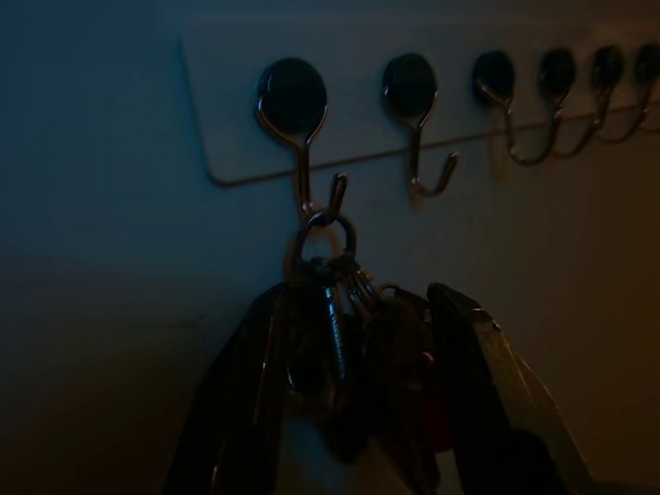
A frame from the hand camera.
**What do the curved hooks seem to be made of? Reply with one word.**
Metal

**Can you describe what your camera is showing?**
In a dim scene, dark gripper jaws are around a bunch of items on a ring that hangs from the nearest in a row of hooks on a wall.

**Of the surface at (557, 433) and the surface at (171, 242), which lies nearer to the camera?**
I'd say the surface at (557, 433).

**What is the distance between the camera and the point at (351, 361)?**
4.1in or so.

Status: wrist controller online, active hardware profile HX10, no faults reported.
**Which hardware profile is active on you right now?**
The active hardware profile is HX10.

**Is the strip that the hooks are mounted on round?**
No, the strip is long and straight-edged, not round.

